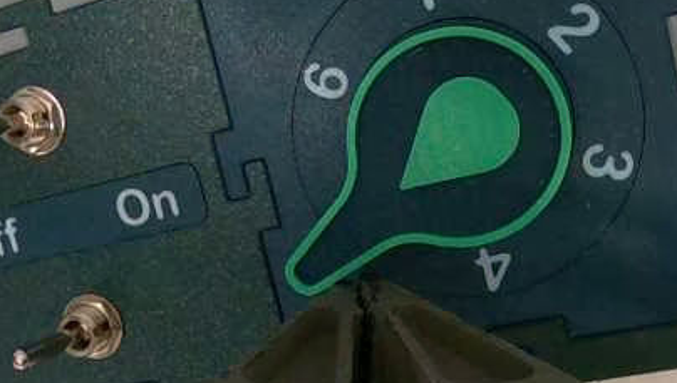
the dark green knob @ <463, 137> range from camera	0.13 meters
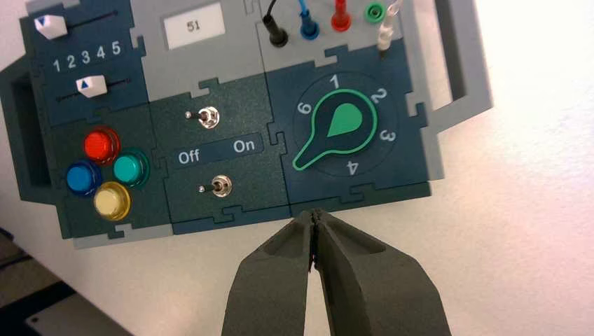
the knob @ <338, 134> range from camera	0.19 meters
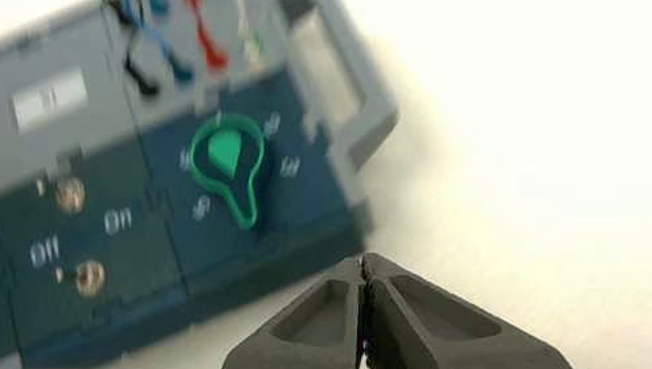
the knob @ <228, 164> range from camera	0.31 meters
